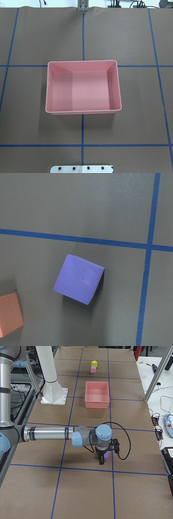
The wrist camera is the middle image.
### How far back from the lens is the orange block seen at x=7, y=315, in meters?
0.286 meters

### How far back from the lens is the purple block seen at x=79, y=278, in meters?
0.259 meters

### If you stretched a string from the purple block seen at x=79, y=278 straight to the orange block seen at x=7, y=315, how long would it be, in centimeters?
14.7 centimeters

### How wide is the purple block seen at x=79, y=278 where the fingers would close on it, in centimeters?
6.3 centimeters

